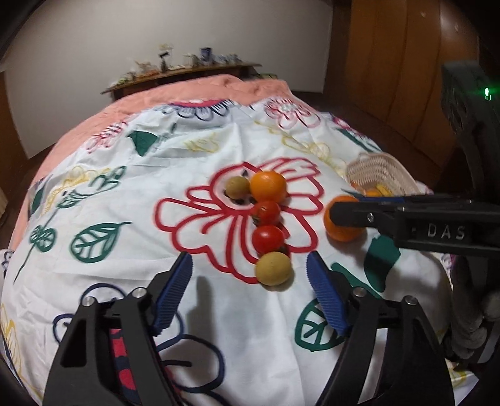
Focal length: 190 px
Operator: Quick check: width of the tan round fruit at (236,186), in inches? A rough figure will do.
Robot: 1 inch
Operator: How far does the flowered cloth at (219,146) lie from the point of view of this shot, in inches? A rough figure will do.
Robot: 11 inches
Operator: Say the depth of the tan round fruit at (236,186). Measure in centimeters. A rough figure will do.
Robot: 21 centimeters
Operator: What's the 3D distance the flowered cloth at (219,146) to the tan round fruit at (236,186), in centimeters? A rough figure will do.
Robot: 11 centimeters
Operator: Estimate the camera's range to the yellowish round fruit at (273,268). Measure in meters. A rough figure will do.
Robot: 0.13 meters
